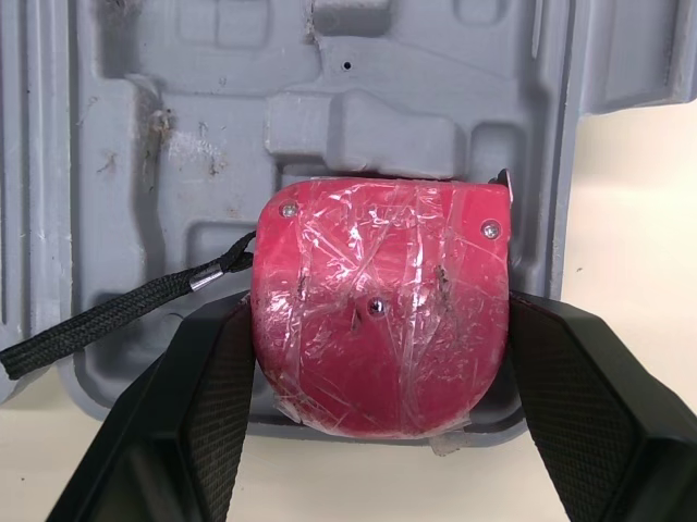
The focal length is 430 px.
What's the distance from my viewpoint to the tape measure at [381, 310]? Roughly 3.5 in
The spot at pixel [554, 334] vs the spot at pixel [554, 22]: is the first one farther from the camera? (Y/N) N
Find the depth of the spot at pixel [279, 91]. Roughly 4.2 in
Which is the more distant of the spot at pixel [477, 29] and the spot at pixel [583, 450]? The spot at pixel [477, 29]
